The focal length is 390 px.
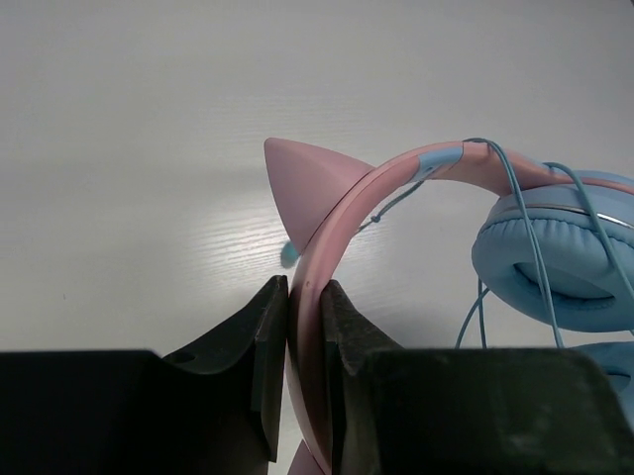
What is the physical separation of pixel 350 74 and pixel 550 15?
30.2cm

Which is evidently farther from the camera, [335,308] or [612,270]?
[612,270]

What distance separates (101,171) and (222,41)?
0.156 m

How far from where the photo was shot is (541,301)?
0.175 m

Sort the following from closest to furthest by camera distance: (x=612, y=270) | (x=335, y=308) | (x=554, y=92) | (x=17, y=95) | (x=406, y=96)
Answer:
(x=335, y=308)
(x=612, y=270)
(x=17, y=95)
(x=406, y=96)
(x=554, y=92)

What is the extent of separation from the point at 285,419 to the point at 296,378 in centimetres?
14.9

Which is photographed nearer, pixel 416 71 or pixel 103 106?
pixel 103 106

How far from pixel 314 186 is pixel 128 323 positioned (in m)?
0.174

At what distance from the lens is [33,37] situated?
0.290 m

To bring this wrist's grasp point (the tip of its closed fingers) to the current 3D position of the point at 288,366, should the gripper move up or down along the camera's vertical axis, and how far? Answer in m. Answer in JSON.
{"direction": "down", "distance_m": 0.025}

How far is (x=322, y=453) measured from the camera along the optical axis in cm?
12.0

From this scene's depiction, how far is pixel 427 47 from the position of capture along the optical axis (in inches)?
15.62

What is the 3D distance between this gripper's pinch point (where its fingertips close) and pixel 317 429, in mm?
51

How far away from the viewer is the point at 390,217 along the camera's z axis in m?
0.323

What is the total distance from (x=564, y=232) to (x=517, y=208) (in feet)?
0.067

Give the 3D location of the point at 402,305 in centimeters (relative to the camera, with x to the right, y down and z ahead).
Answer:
(6.4, 4.8, 30.0)

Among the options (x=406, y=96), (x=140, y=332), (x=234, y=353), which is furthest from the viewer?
(x=406, y=96)

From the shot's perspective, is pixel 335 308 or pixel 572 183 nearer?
pixel 335 308

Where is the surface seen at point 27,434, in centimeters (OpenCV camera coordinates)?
(-2.3, 1.5, 3.0)

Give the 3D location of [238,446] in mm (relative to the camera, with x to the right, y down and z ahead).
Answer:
(-14, 35, 65)

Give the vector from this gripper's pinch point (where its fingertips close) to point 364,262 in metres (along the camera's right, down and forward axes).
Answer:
(0.040, -0.001, 0.154)

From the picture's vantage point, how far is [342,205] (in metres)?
0.140

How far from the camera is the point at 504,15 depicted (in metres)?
0.447

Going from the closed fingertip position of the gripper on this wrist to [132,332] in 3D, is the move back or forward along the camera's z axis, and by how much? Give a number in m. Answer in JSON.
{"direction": "forward", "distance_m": 0.098}

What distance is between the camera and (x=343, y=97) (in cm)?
34.9

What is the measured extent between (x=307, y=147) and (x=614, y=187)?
0.410 feet

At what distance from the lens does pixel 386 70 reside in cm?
37.3
